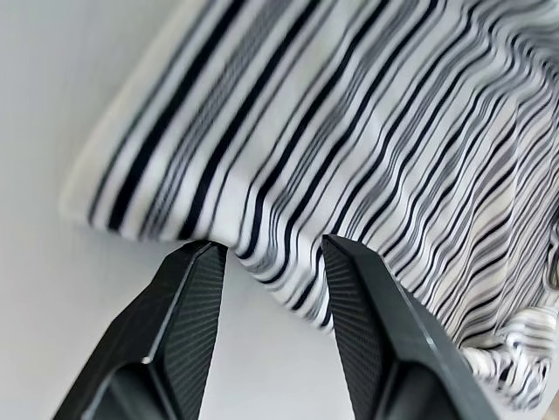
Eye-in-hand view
How far away does the T-shirt seen at (350,131) sit from the point where this was shot (mm)? 105 millimeters
Out of point (401,15) and point (30,240), which is closer in? point (30,240)
When you look at this photo, can you tell me which of the two, point (118,41) or point (290,218), is positioned farther away from the camera that took it? point (290,218)
Looking at this photo, what's the depth of point (117,97) (mm)? 69 millimeters
